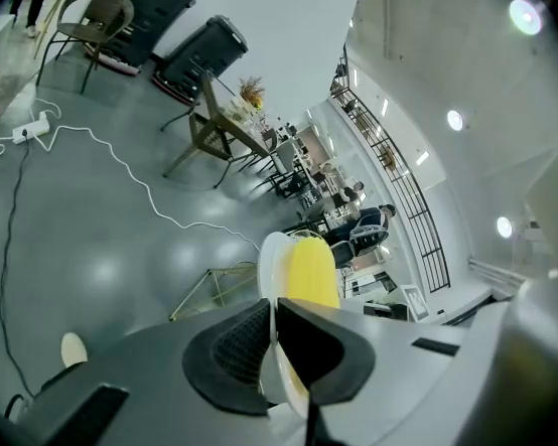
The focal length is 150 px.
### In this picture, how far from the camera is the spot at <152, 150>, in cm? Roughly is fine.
89 cm

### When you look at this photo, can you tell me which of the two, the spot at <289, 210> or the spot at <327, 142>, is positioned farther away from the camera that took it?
the spot at <327, 142>

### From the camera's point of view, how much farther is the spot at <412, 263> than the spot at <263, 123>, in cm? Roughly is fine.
285 cm

